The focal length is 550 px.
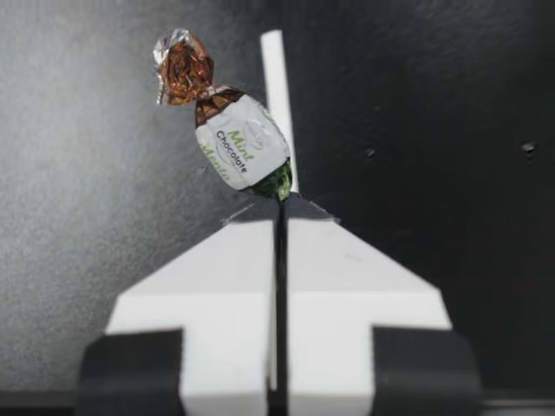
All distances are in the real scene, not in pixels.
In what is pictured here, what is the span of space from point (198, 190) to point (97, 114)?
0.186 ft

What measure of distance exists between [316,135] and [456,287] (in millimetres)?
90

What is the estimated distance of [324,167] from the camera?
0.794ft

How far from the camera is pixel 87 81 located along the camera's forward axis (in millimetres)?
247

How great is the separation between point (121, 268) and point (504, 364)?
6.99 inches

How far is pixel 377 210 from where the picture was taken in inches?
9.49

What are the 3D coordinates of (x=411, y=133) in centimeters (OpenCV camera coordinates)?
(5.9, -3.6, 23.7)

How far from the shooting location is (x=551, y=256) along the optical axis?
0.237 m

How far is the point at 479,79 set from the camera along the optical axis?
0.233m

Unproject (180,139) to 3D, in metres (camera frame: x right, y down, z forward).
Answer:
(-0.042, -0.034, 0.247)

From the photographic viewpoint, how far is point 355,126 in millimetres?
240

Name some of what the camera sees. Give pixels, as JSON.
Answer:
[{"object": "candy", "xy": [238, 139]}]

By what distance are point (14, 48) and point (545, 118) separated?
9.21 inches

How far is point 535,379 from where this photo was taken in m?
0.242

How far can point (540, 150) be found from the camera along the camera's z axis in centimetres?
23.4
